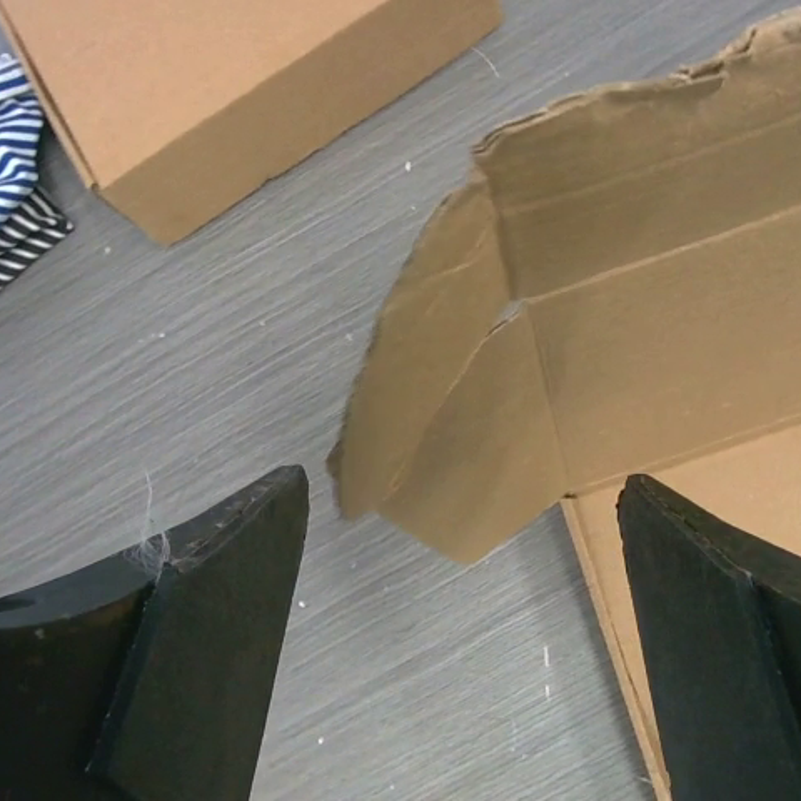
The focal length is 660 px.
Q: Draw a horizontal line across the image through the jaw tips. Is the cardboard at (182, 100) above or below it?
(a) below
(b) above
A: (b) above
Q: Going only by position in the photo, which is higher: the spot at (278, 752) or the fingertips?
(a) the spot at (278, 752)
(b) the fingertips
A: (b) the fingertips
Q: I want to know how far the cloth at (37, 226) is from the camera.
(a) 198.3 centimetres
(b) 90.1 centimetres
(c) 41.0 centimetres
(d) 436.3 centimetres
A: (c) 41.0 centimetres
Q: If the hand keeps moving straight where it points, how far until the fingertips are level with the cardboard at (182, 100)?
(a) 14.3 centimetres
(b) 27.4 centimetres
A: (b) 27.4 centimetres
